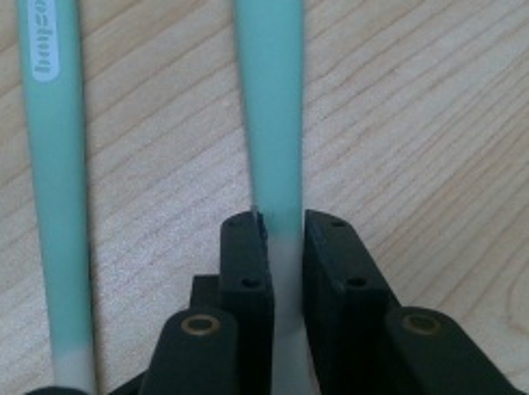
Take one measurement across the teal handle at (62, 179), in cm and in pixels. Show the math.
Actual size ≈ 1.3 cm
Opposite edges: (32, 181), (84, 178)
Size in the image = √((84 - 32)² + (181 - 178)²) = 52 px
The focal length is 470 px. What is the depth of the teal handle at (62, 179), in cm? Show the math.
Distance = focal length · actual size / size in the image = 470 · 1.3 / 52 = 11.8 cm
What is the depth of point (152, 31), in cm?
12.4
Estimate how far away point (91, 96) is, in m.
0.12
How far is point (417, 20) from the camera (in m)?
0.12
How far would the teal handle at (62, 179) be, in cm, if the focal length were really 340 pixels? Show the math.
Distance = focal length · actual size / size in the image = 340 · 1.3 / 52 = 8.5 cm
